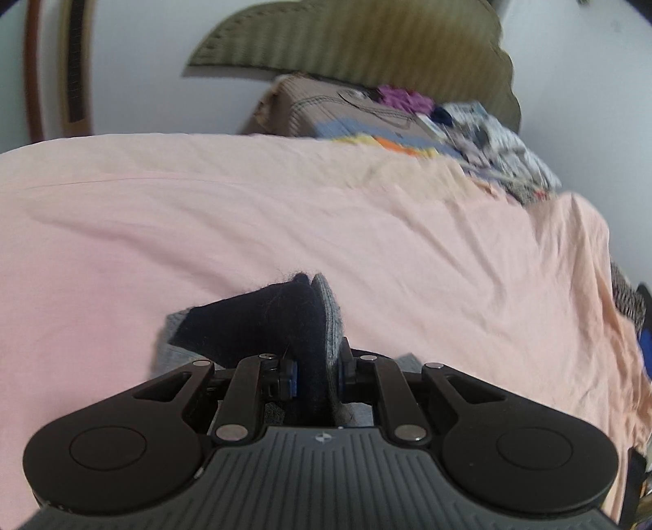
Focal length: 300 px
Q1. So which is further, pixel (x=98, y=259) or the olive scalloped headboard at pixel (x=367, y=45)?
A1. the olive scalloped headboard at pixel (x=367, y=45)

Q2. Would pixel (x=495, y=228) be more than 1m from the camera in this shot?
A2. nope

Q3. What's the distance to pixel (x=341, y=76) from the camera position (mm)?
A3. about 1141mm

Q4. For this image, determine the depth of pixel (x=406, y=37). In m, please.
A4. about 1.035m

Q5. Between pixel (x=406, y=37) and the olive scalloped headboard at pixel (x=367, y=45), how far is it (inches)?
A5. about 8.0in

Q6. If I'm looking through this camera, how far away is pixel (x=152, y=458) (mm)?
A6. about 48mm

